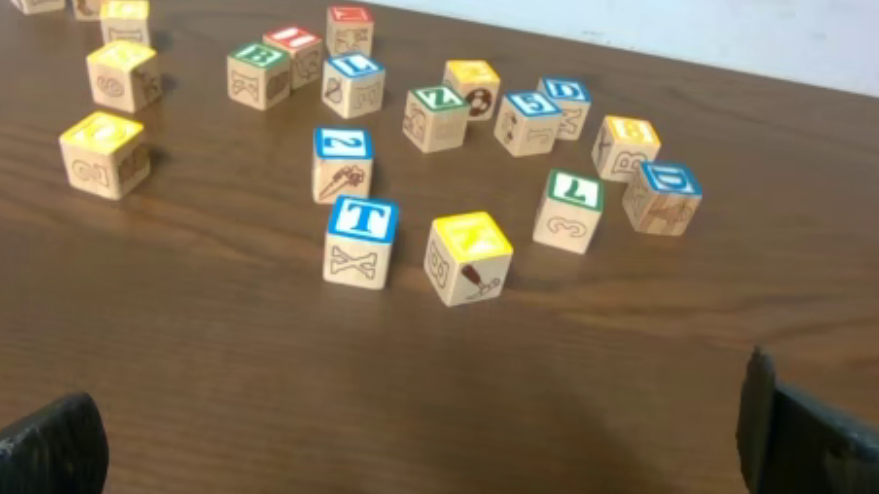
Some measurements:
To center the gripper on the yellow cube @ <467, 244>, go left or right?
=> right
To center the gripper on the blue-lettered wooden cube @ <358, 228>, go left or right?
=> left
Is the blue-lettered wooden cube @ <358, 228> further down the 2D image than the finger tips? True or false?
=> False
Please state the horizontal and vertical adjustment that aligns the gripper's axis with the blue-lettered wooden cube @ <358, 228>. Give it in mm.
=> left 27 / down 50
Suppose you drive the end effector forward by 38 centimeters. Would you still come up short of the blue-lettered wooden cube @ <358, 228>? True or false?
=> False
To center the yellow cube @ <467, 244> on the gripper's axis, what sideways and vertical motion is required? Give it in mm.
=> right 22 / down 58
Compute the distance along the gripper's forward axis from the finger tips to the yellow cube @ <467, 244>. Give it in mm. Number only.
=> 184
